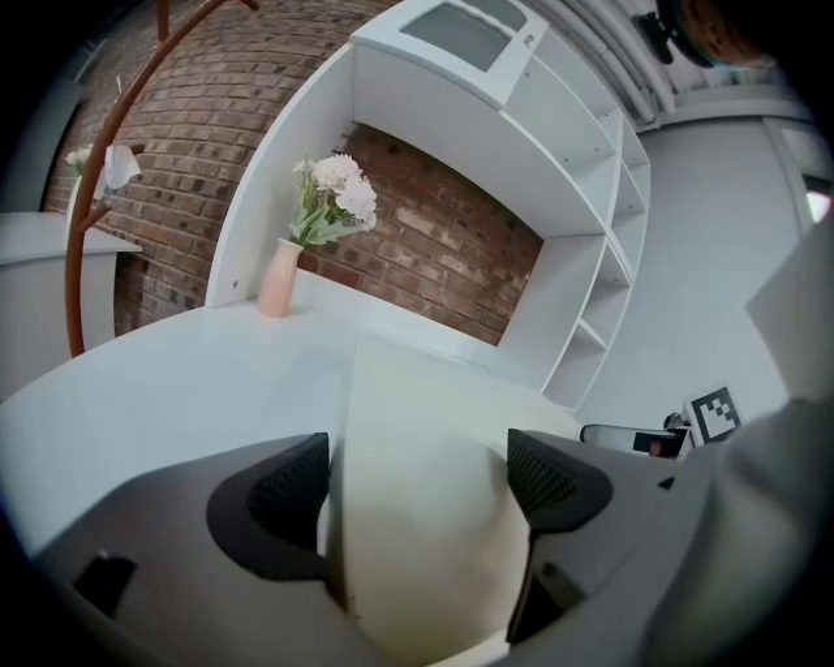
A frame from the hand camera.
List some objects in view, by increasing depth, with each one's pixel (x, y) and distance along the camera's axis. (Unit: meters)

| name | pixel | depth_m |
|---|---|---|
| white flower bouquet | [335, 199] | 0.251 |
| pink vase | [276, 291] | 0.287 |

